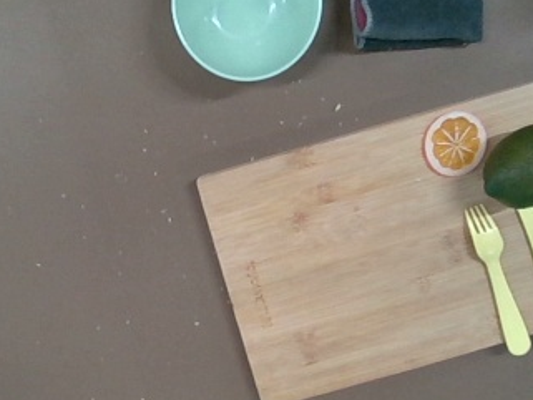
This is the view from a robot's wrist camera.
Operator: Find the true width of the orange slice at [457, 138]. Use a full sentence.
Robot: The breadth of the orange slice at [457, 138] is about 0.056 m.
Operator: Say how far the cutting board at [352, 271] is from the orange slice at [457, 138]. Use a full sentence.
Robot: The Euclidean distance from the cutting board at [352, 271] to the orange slice at [457, 138] measures 0.152 m.
